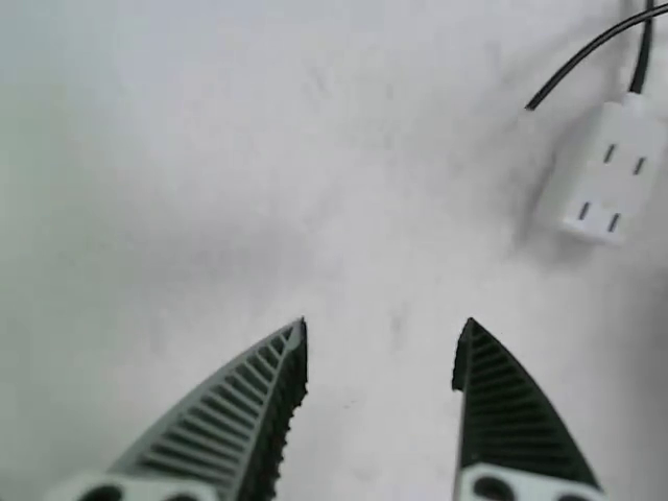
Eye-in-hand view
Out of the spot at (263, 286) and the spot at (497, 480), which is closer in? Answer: The spot at (497, 480)
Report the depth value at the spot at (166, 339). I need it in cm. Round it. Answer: 20 cm
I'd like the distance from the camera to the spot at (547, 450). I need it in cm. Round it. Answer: 8 cm
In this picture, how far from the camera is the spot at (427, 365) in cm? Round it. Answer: 19 cm
